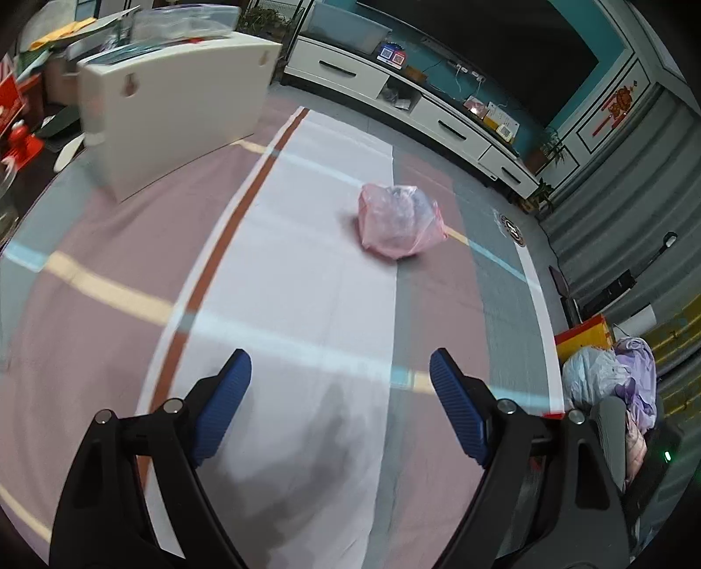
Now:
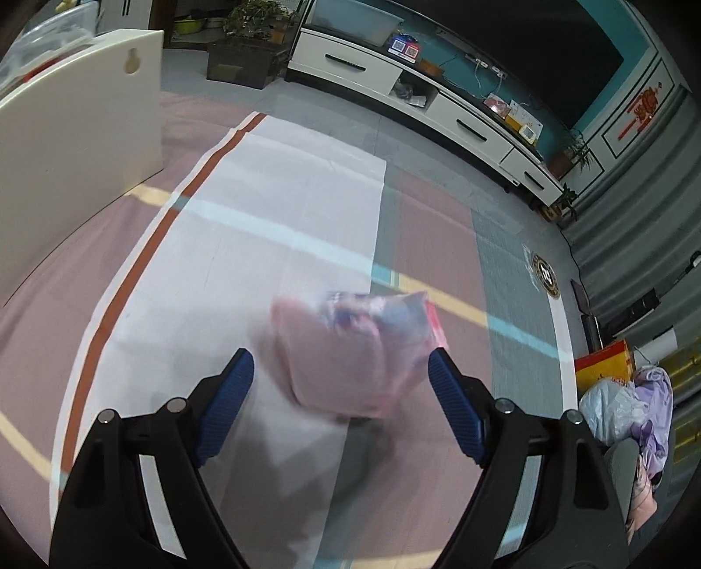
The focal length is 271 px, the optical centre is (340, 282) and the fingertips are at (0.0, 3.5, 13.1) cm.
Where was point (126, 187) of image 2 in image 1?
[231, 139]
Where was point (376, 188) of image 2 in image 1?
[388, 160]
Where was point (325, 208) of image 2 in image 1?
[362, 167]
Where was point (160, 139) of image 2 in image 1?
[258, 113]
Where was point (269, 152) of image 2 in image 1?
[320, 132]
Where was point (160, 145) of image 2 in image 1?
[257, 117]
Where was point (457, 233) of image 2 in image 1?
[443, 192]
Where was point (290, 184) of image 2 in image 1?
[339, 152]
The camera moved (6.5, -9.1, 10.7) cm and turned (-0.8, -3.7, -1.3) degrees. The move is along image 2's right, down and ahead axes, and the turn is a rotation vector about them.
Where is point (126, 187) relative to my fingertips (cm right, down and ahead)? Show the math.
In image 1: (231, 139)
Lens distortion: too large to triangulate
Depth ≈ 14.9 cm
Right of the camera ≈ -16.5 cm
Down from the camera ≈ -7.4 cm
From the fingertips = (right, down, depth) - fingertips = (-16.5, -7.4, 14.9) - (0.0, 3.5, 13.1) = (-16.5, -10.9, 1.8) cm
Would the fingertips close on that exact spot? no
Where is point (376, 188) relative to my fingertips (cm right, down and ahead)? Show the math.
In image 1: (388, 160)
Lens distortion: too large to triangulate
Depth ≈ 25.1 cm
Right of the camera ≈ 3.4 cm
Down from the camera ≈ -9.2 cm
From the fingertips = (right, down, depth) - fingertips = (3.4, -9.2, 25.1) - (0.0, 3.5, 13.1) = (3.4, -12.7, 12.0) cm
Would the fingertips close on that exact spot? no
